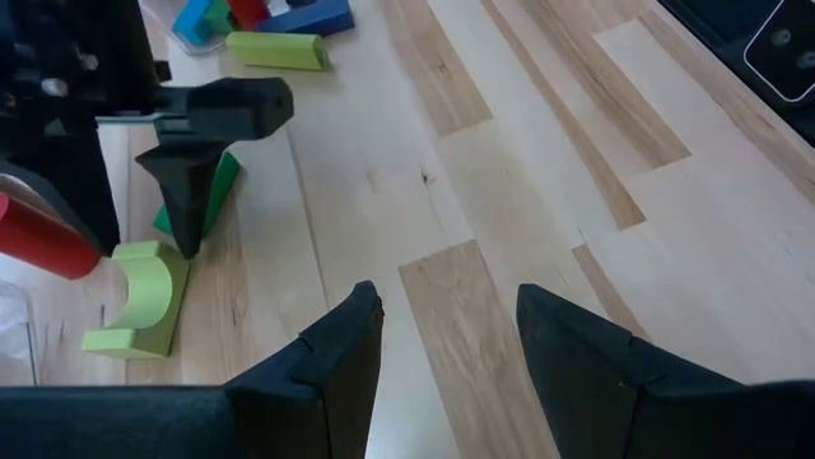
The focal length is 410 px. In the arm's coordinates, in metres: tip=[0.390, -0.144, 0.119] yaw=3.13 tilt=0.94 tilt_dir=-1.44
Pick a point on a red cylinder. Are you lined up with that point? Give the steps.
Red cylinder: at (38, 240)
Going straight down, the gripper lands at: (476, 391)
Gap right in the image ≈ -0.237 m
Gap up in the image ≈ 0.081 m
Image right, in the arm's axes = (cos(yaw), sin(yaw)) = (cos(3.13), sin(3.13)) = (-1.000, 0.012)
Image up, in the arm's axes = (-sin(yaw), cos(yaw)) = (-0.012, -1.000)
Move = gap right × image right + gap up × image up = -0.237 × (-1.000, 0.012) + 0.081 × (-0.012, -1.000) = (0.236, -0.084) m
Goal = tip + move = (0.390, -0.144) + (0.236, -0.084) = (0.626, -0.228) m
Distance to move = √(0.236² + (-0.084)²) = 0.251 m
Lined up (within 0.02 m)? 0.251 ≥ 0.02, so no
